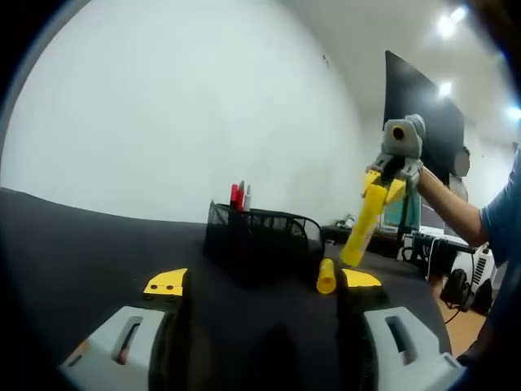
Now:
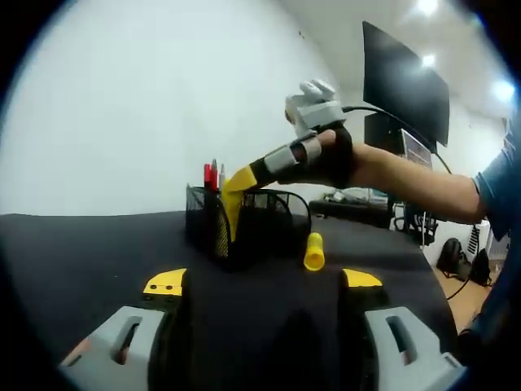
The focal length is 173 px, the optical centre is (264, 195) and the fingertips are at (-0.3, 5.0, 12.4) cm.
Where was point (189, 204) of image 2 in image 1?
[210, 219]
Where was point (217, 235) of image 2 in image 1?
[236, 251]
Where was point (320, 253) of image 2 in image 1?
[332, 277]
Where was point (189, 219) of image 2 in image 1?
[209, 233]
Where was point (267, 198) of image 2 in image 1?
[286, 221]
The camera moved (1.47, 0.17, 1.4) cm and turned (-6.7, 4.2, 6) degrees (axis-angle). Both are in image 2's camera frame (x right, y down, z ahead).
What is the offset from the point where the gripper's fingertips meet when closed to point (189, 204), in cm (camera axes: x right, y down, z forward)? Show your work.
Match in image 1: (210, 219)
Lens distortion: small
Corrected for the turn = (210, 219) rotated by (6.7, -4.2, -6) degrees = (198, 205)
Parallax in x = 198 - 189 = 9 px, too small to triangulate
Depth ~ 28.4 cm
Right of the camera ~ -13.2 cm
Down from the camera ~ 1.6 cm
From the fingertips = (right, down, depth) - fingertips = (-13.2, 1.6, 28.4) - (-0.3, 5.0, 12.4) = (-12.9, -3.4, 16.0) cm
If I closed now, would that point be between the fingertips? no
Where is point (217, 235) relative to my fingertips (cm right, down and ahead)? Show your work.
Match in image 1: (236, 251)
Lens distortion: too large to triangulate
Depth ~ 23.0 cm
Right of the camera ~ -6.5 cm
Down from the camera ~ 5.6 cm
From the fingertips = (right, down, depth) - fingertips = (-6.5, 5.6, 23.0) - (-0.3, 5.0, 12.4) = (-6.2, 0.6, 10.6) cm
If I closed now, would that point be between the fingertips? no
